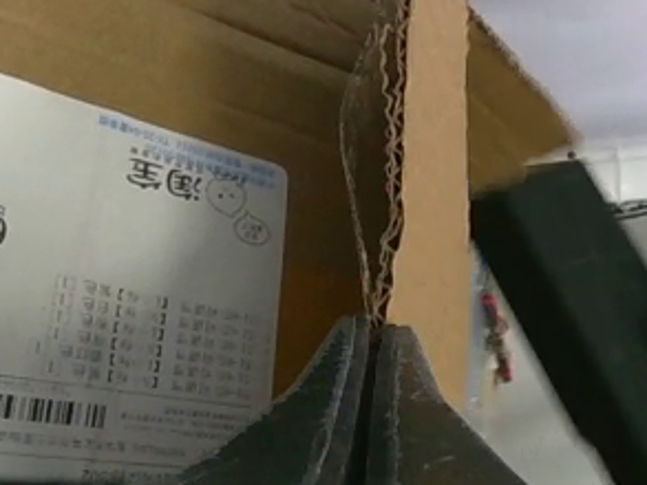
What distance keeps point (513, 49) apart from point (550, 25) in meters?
0.05

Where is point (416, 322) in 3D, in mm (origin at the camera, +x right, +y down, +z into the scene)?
(18, 15, 164)

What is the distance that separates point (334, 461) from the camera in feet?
0.29

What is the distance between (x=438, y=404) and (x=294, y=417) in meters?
0.02

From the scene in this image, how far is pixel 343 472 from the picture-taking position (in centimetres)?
8.6

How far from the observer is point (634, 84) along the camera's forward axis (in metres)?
0.96

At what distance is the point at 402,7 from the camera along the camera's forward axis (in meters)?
0.17

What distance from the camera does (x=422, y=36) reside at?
0.18 meters

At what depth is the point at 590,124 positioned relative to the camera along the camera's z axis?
3.344 feet

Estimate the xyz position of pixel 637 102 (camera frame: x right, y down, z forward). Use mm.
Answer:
(367, -164, 978)

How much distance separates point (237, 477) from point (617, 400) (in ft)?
0.76

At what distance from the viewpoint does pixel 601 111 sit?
1000 mm

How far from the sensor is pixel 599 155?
2.195 feet

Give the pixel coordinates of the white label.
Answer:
(65,292)
